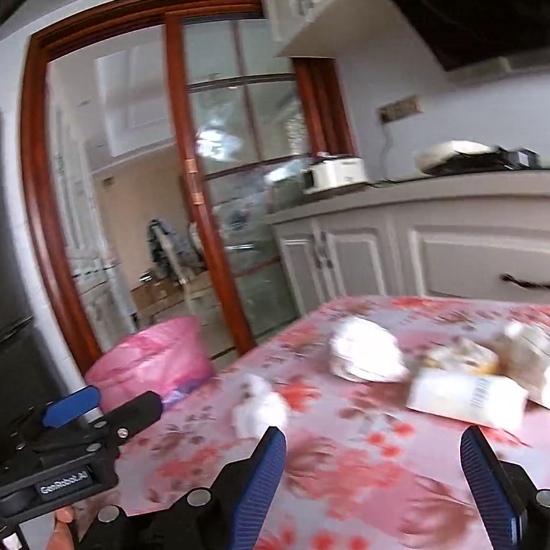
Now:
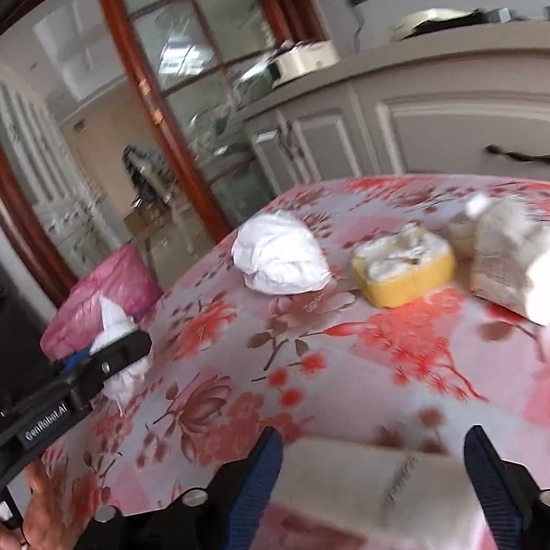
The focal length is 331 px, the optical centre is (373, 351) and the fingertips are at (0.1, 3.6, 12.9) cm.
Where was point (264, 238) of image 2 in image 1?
[359, 335]
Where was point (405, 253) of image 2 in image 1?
[467, 358]
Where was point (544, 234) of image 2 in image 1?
out of view
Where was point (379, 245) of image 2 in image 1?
[445, 352]
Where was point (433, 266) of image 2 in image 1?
[488, 368]
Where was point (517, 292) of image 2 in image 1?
[540, 384]
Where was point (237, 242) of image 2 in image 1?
[339, 334]
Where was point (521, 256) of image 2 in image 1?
[541, 363]
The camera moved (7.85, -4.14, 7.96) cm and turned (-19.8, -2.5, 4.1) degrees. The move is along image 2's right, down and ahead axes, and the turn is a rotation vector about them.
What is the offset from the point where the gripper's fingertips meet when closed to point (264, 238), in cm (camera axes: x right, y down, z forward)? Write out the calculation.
Match in image 1: (359, 335)
Lens distortion: too large to triangulate
Estimated depth ≈ 21.9 cm
Right of the camera ≈ -7.9 cm
Down from the camera ≈ -8.1 cm
Offset = (right, down, depth) - fingertips = (-7.9, -8.1, 21.9) - (0.1, 3.6, 12.9) = (-8.0, -11.7, 9.0) cm
Between the fingers? no
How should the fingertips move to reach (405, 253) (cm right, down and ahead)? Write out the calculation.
Match in image 1: (467, 358)
Lens distortion: small
Corrected for the turn = (467, 358) rotated by (19.8, 2.5, -4.1) degrees = (485, 231)
Parallax in x = 485 - 405 = 80 px
Pixels from centre = 485 - 373 = 112 px
Depth = (focal length * move right - pixels from centre * move ahead) / parallax = (331 * 7.85 - 112 * 7.96) / 80 = (2598.35 - 891.52) / 80 = 1706.83 / 80 = 21.3 cm
Right of the camera ≈ 2.1 cm
Down from the camera ≈ -6.5 cm
Offset = (right, down, depth) - fingertips = (2.1, -6.5, 21.3) - (0.1, 3.6, 12.9) = (2.0, -10.1, 8.4) cm
Between the fingers? no
